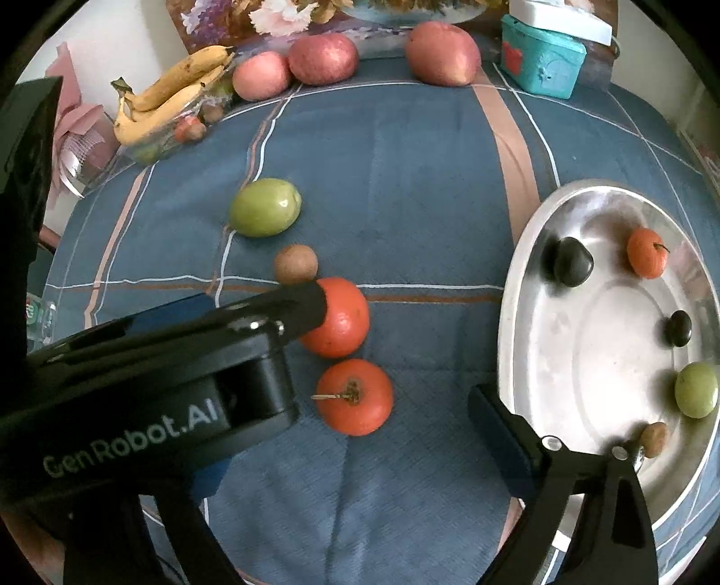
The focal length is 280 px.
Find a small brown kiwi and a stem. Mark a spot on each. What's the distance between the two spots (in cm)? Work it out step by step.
Small brown kiwi: at (295, 263), depth ≈ 14.7 cm
Stem: at (353, 396), depth ≈ 11.2 cm
Gap in the image plane ≈ 6.9 cm
Depth gap = 14.7 - 11.2 = 3.5 cm
Distance = sqrt(gap in the image plane^2 + depth gap^2) = sqrt(6.9^2 + 3.5^2) = 7.7 cm
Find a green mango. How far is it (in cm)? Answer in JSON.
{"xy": [264, 207], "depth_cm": 15.1}
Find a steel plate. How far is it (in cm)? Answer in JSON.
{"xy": [522, 288], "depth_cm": 10.8}
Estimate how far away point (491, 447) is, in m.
0.09
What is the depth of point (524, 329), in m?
0.12
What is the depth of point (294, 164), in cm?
19.0
